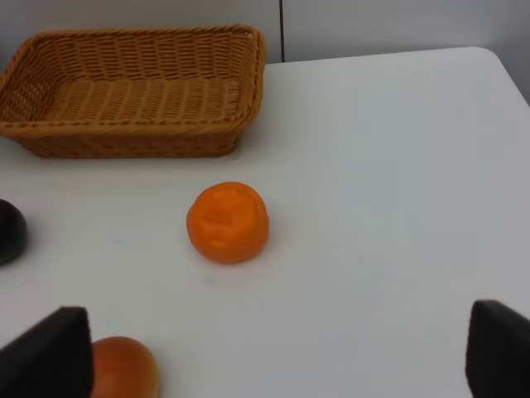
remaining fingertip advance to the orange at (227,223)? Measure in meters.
Something like 0.281 meters.
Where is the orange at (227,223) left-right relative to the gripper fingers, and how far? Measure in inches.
Estimate: 1.3 inches left.
